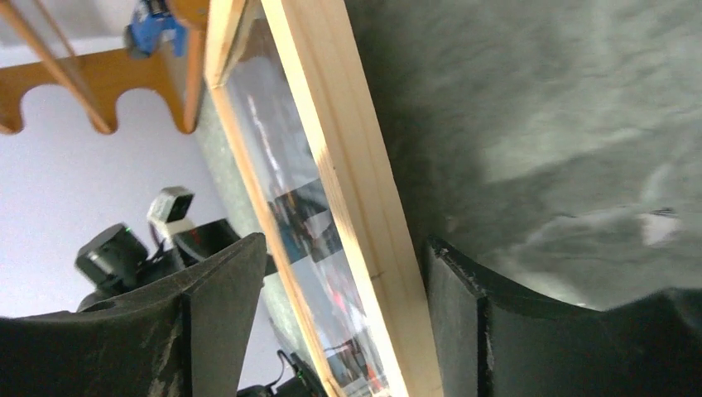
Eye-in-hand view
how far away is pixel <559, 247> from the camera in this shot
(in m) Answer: 0.118 metres
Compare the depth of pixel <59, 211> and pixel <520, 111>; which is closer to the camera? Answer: Pixel <520, 111>
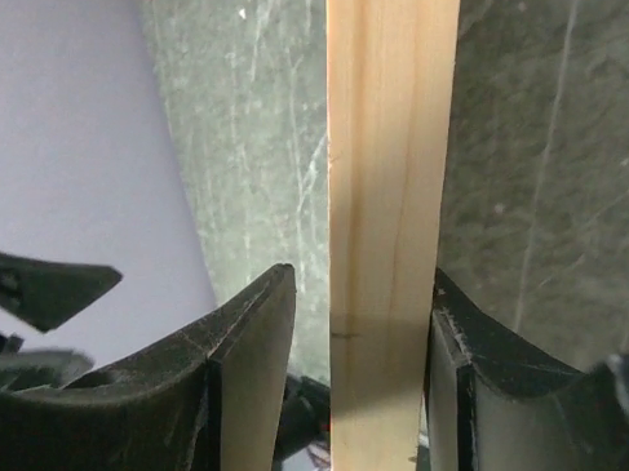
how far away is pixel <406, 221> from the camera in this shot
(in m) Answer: 0.105 metres
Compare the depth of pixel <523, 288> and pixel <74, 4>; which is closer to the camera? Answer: Pixel <523, 288>
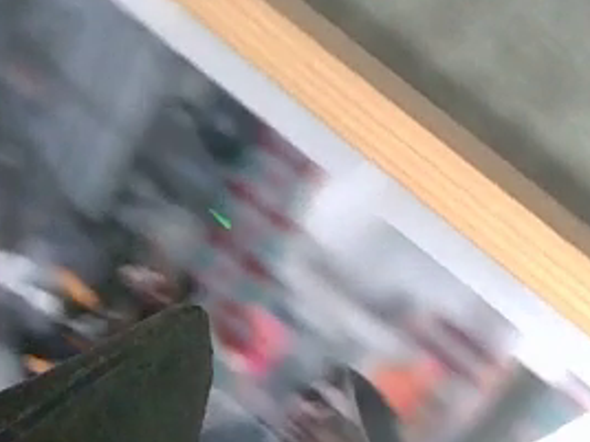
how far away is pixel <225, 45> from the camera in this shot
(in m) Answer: 0.321 metres
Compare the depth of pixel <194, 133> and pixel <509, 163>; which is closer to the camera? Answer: Pixel <509, 163>
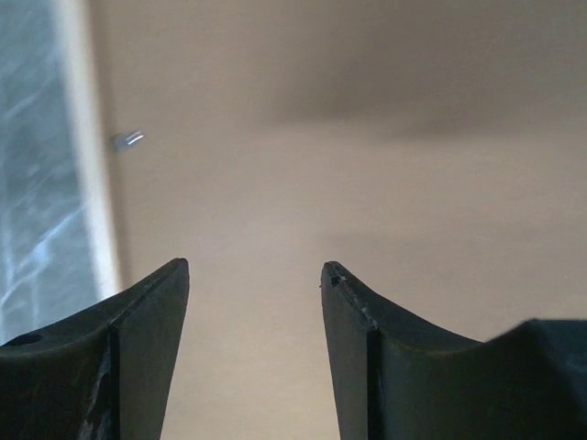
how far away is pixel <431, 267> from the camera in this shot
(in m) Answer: 0.239 metres
